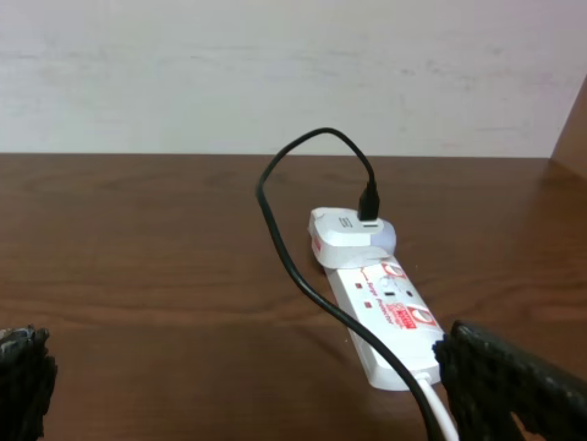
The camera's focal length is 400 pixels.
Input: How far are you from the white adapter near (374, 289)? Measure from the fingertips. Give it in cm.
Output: ~25.0 cm
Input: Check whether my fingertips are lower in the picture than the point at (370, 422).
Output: no
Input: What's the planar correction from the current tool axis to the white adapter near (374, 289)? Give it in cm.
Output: right: 11.0 cm, down: 11.2 cm
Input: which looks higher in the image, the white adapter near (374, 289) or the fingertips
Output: the white adapter near (374, 289)
